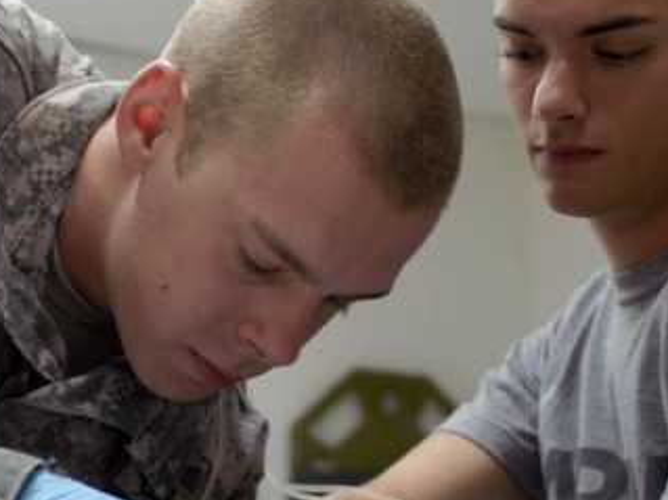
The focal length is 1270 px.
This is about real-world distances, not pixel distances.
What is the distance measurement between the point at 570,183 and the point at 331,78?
494 millimetres

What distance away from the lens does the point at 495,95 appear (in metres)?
4.05

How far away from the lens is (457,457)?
1695 mm

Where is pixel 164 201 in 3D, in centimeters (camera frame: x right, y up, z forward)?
(-15, 4, 111)

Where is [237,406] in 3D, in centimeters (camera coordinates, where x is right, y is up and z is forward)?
(-11, -17, 141)

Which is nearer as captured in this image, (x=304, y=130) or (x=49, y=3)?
(x=304, y=130)

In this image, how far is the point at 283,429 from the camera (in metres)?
3.66

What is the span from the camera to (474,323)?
4001 mm

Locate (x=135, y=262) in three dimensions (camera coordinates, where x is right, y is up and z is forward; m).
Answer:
(-0.18, -0.01, 1.12)

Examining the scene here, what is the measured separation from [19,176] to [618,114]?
69cm

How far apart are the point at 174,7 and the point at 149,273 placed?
250 cm

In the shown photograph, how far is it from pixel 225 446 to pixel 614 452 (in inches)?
18.0

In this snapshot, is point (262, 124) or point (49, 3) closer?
point (262, 124)

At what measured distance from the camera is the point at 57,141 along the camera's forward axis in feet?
3.83

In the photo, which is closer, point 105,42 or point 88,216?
point 88,216

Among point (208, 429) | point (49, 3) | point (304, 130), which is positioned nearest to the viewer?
point (304, 130)

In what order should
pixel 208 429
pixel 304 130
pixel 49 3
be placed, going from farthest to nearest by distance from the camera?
pixel 49 3, pixel 208 429, pixel 304 130

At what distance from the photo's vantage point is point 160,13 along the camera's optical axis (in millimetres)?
3523

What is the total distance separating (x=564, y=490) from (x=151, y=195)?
73 cm

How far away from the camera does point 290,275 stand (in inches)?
42.3

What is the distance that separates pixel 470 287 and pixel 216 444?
277cm

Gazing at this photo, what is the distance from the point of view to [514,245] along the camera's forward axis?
13.5 feet

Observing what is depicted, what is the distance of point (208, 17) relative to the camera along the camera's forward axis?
1200mm
